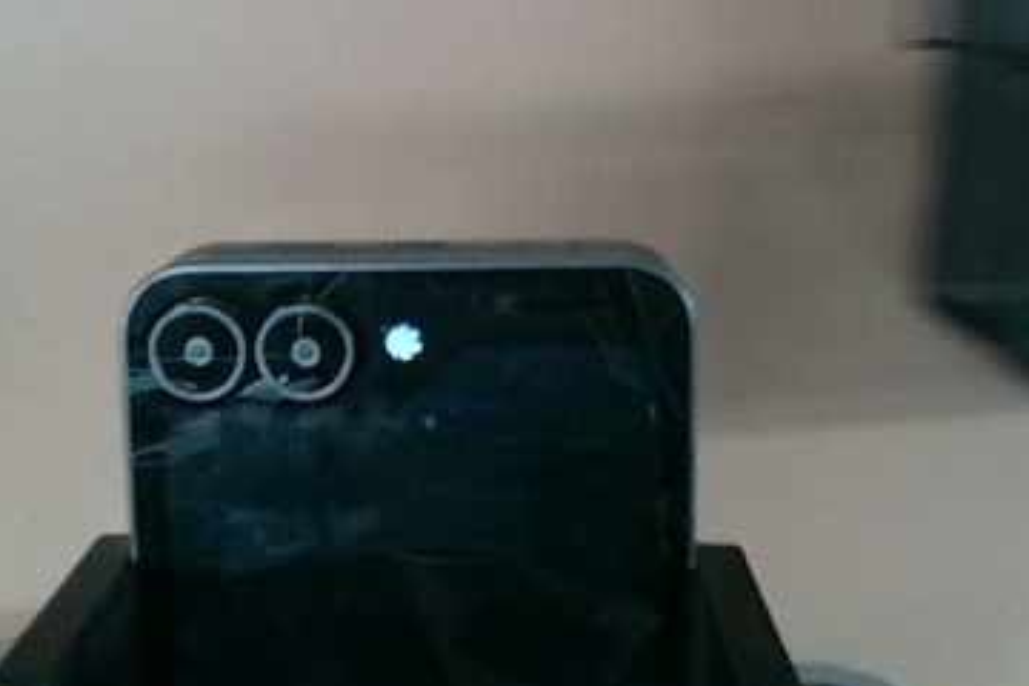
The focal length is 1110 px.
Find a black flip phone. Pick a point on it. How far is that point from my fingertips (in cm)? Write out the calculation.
Where the fingertips would meet: at (429, 587), depth ≈ 16.4 cm
Black flip phone: at (415, 450), depth ≈ 14.1 cm
Ahead = object depth − fingertip depth = 14.1 − 16.4 = -2.3 cm
Right of the fingertips ≈ 0.0 cm
Down from the fingertips ≈ -2.6 cm
Distance = √(ahead² + right² + down²) = √((-2.3)² + 0.0² + (-2.6)²) = 3.5 cm
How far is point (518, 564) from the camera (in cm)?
14.2
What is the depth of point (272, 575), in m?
0.14
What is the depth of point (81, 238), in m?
0.38
